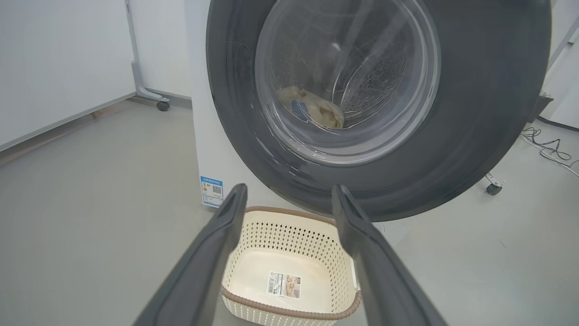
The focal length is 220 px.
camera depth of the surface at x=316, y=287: 54.4 cm
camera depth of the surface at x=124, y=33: 106.3 cm
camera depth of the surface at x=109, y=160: 83.8 cm
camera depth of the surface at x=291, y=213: 56.3 cm
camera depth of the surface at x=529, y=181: 117.4 cm
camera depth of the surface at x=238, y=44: 40.5 cm
